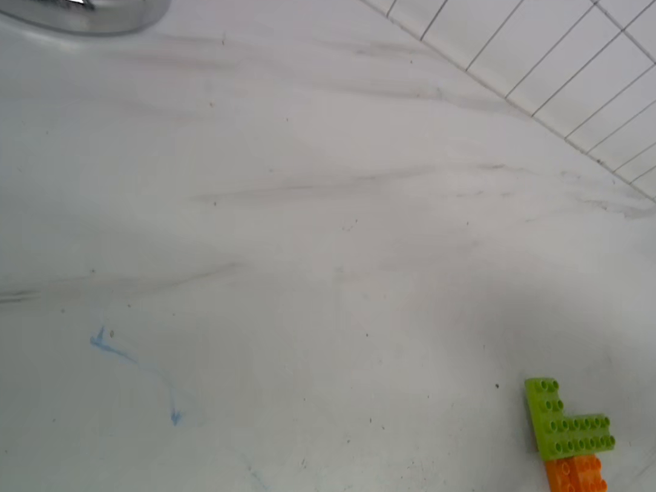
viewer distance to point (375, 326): 0.305 m
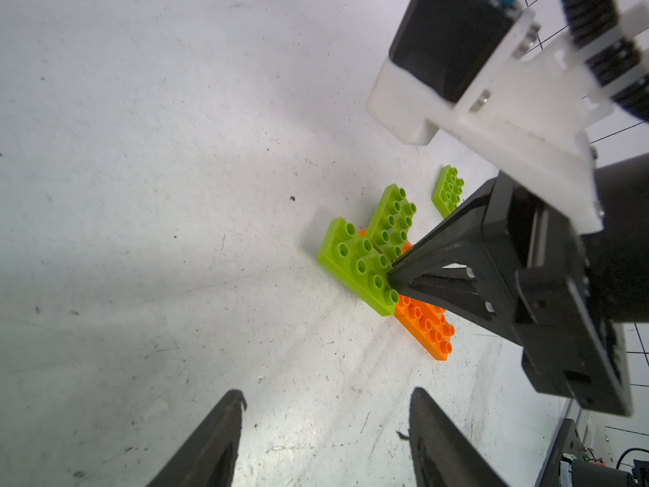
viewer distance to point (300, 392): 0.154 m
